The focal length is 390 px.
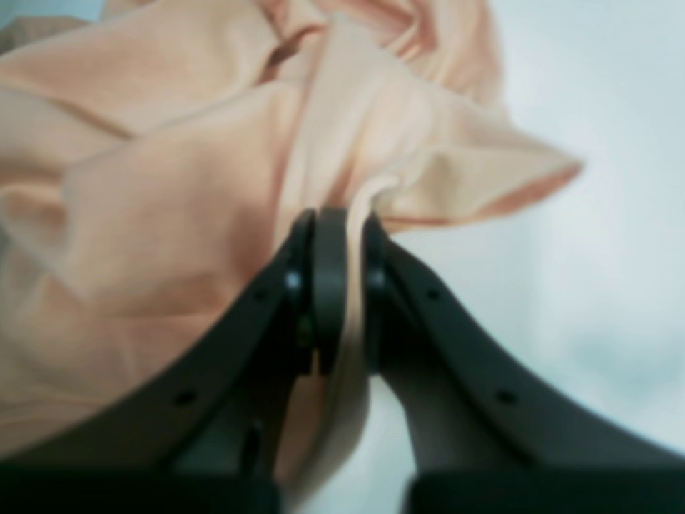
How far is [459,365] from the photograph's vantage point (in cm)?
6.4

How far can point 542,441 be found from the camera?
5.0cm

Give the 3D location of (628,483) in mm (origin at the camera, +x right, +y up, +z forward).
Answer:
(29, -23, 39)

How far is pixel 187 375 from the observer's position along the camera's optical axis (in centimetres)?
6.3

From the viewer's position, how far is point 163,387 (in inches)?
2.40

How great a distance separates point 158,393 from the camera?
0.197 ft

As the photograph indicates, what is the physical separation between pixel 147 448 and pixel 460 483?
1.51 inches

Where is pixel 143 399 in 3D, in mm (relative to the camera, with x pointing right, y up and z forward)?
(-30, -21, 59)

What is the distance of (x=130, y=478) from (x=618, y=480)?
0.162 feet

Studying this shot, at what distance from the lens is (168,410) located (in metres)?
0.057

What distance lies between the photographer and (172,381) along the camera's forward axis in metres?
0.062

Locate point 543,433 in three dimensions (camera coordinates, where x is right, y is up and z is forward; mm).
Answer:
(27, -23, 51)

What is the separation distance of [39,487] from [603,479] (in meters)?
0.057

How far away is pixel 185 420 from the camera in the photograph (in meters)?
0.055

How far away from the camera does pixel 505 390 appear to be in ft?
0.195
